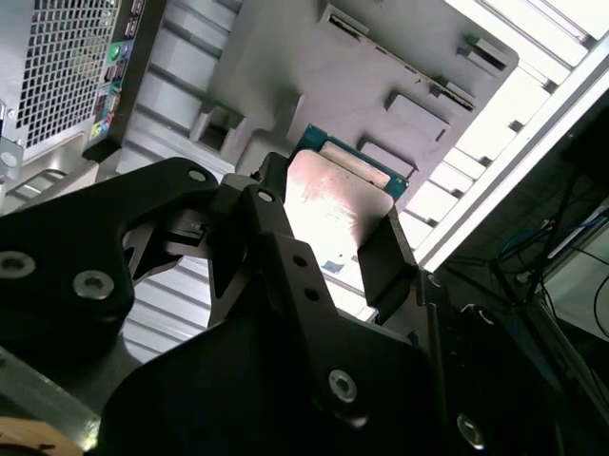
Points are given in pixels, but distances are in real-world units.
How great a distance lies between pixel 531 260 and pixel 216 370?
4.802ft

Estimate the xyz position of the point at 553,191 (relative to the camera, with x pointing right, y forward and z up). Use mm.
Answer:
(839, 1251, 113)

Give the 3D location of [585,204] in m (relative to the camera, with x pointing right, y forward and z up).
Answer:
(0.933, 1.231, 0.067)

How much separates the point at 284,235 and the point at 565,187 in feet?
4.743

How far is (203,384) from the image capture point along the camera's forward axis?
0.202 feet

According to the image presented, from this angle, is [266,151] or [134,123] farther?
[134,123]

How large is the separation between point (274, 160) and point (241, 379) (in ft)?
0.304

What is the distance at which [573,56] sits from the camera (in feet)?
1.006

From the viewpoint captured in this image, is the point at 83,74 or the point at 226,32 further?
the point at 226,32

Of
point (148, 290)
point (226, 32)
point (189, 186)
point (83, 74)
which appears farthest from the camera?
point (148, 290)

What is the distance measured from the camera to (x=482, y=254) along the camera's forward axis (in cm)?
138.9

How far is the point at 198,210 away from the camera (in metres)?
0.105

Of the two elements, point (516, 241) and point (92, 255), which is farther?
point (516, 241)

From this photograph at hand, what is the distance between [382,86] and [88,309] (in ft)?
1.017

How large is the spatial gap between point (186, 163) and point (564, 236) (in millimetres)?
1265

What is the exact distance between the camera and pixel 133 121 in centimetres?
35.6

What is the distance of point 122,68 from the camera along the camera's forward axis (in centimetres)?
30.6

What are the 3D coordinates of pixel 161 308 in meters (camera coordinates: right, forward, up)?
(-0.180, 0.476, -0.106)

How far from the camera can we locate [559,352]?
3.286 ft

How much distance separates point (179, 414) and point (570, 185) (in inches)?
56.76

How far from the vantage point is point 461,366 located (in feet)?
0.274

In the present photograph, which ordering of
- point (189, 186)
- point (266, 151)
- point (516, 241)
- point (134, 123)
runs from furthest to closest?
point (516, 241) → point (134, 123) → point (266, 151) → point (189, 186)

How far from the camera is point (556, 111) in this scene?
33.0cm
